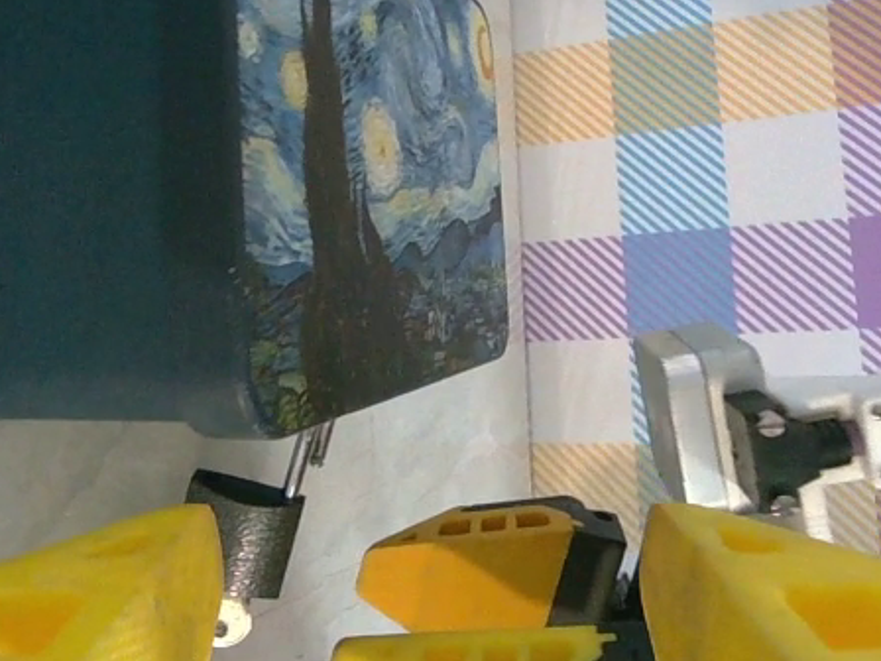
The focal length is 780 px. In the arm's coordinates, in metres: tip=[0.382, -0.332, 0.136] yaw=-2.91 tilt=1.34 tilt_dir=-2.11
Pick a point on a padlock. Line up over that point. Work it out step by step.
Padlock: at (250, 536)
Spot straight below the gripper: (168, 543)
Error right in the image ≈ 0.096 m
Error up in the image ≈ -0.002 m
Image right, in the arm's axes = (cos(yaw), sin(yaw)) = (cos(-2.91), sin(-2.91)) = (-0.973, -0.230)
Image up, in the arm's axes = (-sin(yaw), cos(yaw)) = (0.230, -0.973)
Move = error right * image right + error up * image up = 0.096 * (-0.973, -0.230) + (-0.002) * (0.230, -0.973) = (-0.094, -0.020) m
New position = tip + move = (0.382, -0.332) + (-0.094, -0.020) = (0.288, -0.352) m
Length of the move = sqrt((-0.094)^2 + (-0.020)^2) = 0.096 m
Lined up before moving (within 0.02 m)? 0.096 >= 0.02, so no
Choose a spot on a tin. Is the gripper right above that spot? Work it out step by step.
Tin: at (99, 117)
Spot straight below the gripper: (168, 543)
Error right in the image ≈ 0.006 m (measured in the arm's xy plane; from this camera angle, the point appears left of the landing spot)
Error up in the image ≈ 0.073 m
Image right, in the arm's axes = (cos(yaw), sin(yaw)) = (cos(-2.91), sin(-2.91)) = (-0.973, -0.230)
Image up, in the arm's axes = (-sin(yaw), cos(yaw)) = (0.230, -0.973)
Move = error right * image right + error up * image up = 0.006 * (-0.973, -0.230) + 0.073 * (0.230, -0.973) = (0.011, -0.072) m
New position = tip + move = (0.382, -0.332) + (0.011, -0.072) = (0.393, -0.404) m
Length of the move = sqrt(0.011^2 + (-0.072)^2) = 0.073 m
Lined up (within 0.02 m)? 0.073 >= 0.02, so no
